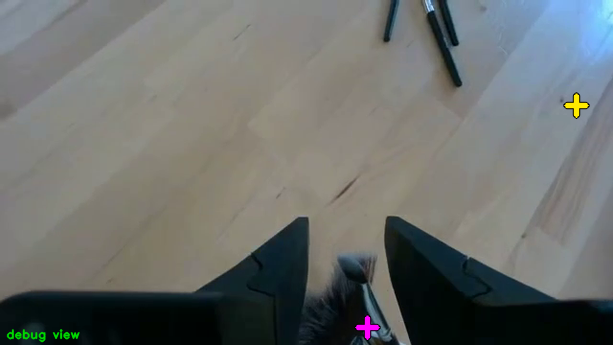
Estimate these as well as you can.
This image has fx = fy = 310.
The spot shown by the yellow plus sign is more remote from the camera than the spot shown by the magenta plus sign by 8.1 centimeters.
